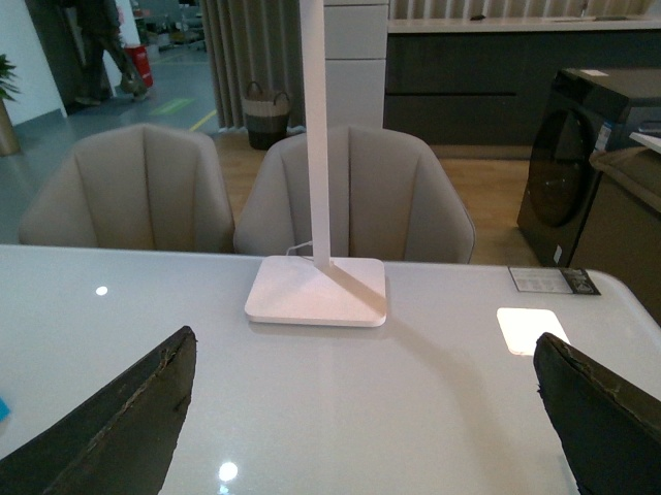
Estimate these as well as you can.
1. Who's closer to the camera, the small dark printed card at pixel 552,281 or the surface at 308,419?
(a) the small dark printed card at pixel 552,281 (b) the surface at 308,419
b
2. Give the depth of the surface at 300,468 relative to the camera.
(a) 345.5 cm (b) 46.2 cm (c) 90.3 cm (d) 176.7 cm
b
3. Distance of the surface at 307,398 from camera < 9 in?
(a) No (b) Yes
a
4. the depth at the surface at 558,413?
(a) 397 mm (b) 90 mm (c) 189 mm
b
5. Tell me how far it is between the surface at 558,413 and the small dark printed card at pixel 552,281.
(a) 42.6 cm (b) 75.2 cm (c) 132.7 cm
b
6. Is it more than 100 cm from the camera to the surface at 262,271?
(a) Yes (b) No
b
